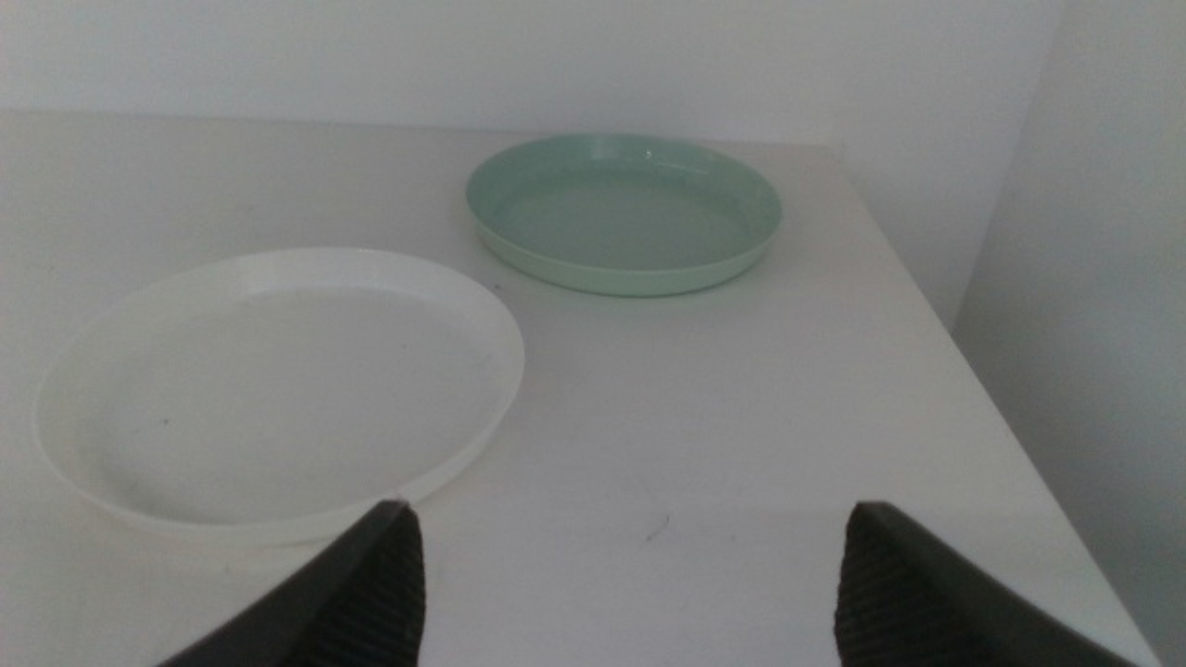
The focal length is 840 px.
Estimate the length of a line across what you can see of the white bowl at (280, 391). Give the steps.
Actual span ≈ 18.8 cm
Edges: (36, 398), (516, 398)
Span in pixels = 516 − 36 = 480 px
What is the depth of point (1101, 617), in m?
0.294
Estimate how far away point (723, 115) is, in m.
0.632
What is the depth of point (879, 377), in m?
0.404
